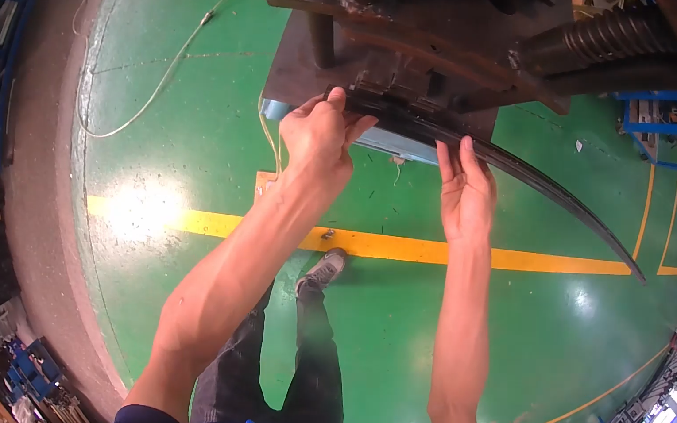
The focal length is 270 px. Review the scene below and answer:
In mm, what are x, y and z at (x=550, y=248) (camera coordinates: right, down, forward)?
(1223, 201, 1214)

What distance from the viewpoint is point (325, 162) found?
0.740 feet

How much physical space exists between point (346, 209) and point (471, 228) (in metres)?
0.807

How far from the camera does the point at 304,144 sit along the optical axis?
0.737 feet

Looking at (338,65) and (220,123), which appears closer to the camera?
(338,65)

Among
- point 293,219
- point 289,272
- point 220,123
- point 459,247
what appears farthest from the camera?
point 289,272

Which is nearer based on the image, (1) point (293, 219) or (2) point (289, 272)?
(1) point (293, 219)

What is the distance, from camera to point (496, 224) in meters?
1.088

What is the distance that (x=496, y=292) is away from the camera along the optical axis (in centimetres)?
118.4

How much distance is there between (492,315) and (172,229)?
65.71 inches

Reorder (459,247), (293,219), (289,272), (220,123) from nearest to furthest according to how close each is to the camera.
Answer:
(293,219) → (459,247) → (220,123) → (289,272)

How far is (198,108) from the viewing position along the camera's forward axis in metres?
0.947

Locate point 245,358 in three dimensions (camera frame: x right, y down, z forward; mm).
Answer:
(-197, 309, 492)

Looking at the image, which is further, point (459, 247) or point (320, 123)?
point (459, 247)

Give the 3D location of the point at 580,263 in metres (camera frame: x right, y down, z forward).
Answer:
(1.419, 0.289, 1.095)

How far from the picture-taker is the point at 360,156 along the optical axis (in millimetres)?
1005

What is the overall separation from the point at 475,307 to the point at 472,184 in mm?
148

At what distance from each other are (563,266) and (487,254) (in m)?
1.334

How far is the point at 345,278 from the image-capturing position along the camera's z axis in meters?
1.141

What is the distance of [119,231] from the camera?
1021 millimetres

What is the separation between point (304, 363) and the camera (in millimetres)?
613

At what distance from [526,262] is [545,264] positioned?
157mm

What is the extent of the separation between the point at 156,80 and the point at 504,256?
175.6cm
